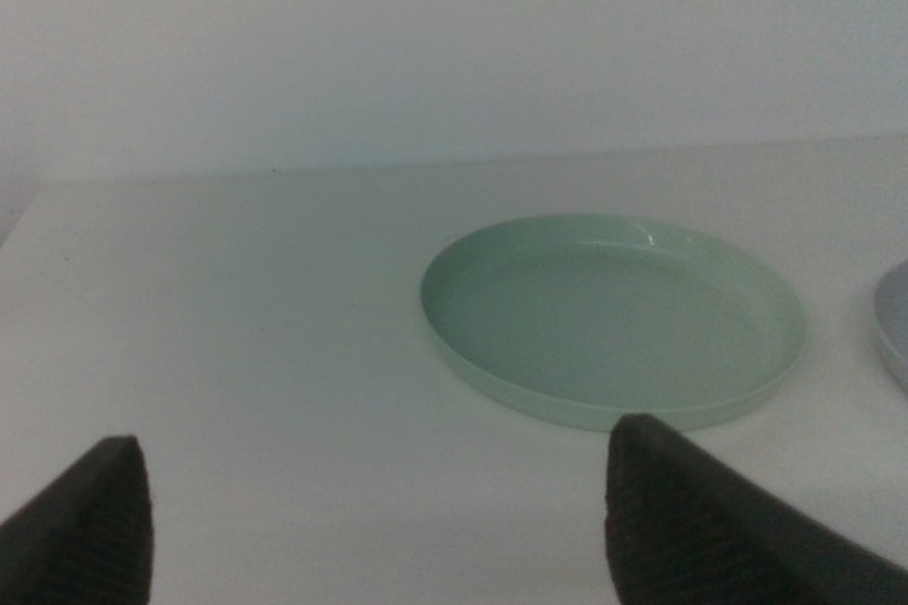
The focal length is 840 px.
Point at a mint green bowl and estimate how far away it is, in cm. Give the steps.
Location: (606, 316)
Opposite edges: (429, 321), (804, 321)
Apparent span = 804 - 429 = 375 px
Physical span ~ 17.9 cm
Depth = focal length * physical span / apparent span = 840 * 17.9 / 375 = 40.1 cm
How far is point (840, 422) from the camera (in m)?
0.36
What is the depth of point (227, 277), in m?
0.50
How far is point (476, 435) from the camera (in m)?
0.36
